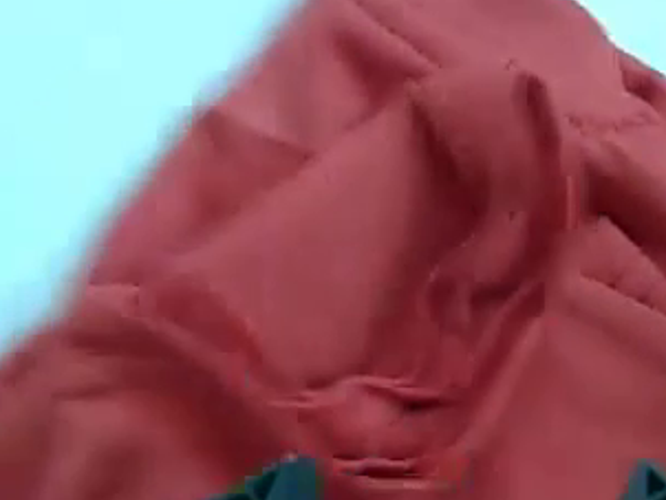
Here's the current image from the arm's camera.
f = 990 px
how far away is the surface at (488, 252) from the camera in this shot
Roughly 22.7 centimetres from the viewpoint.

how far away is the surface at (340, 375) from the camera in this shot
Roughly 23.0 centimetres from the viewpoint.

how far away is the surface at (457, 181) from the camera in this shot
Roughly 22.8 centimetres from the viewpoint.

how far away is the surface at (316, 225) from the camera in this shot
Roughly 22.9 centimetres from the viewpoint.

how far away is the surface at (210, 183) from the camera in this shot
Roughly 23.4 centimetres from the viewpoint.

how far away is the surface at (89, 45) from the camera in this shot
Roughly 23.3 centimetres from the viewpoint.

